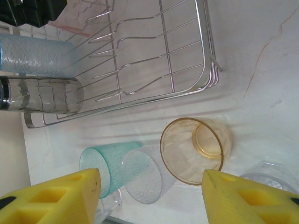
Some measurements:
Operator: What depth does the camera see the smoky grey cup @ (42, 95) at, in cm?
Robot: 33.7cm.
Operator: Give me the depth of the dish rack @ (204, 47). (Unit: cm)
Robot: 14.2cm.
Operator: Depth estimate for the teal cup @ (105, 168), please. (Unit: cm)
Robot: 25.3cm.
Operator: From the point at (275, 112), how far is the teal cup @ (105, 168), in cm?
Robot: 22.4cm.
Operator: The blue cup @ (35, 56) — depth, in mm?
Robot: 341mm.
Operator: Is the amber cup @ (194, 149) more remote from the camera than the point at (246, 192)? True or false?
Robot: True.
